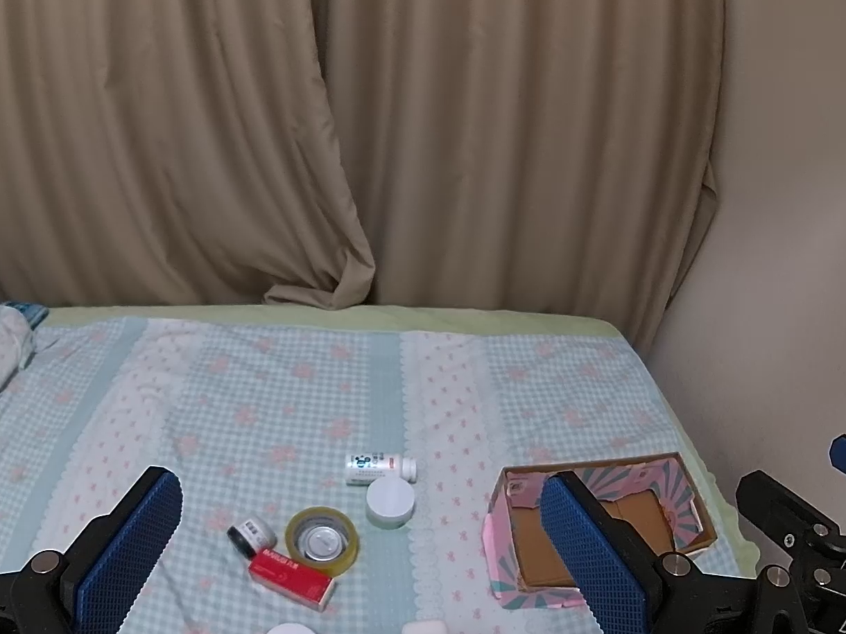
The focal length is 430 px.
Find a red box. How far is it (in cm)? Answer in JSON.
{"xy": [292, 576], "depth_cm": 49.2}
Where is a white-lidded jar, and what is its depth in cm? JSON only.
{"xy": [391, 503], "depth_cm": 60.2}
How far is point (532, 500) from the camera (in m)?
0.538
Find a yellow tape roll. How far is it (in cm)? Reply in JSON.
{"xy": [322, 541], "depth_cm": 54.7}
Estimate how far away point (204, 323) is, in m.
1.019
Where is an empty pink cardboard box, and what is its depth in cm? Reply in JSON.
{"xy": [523, 586], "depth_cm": 41.9}
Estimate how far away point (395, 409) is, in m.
0.802
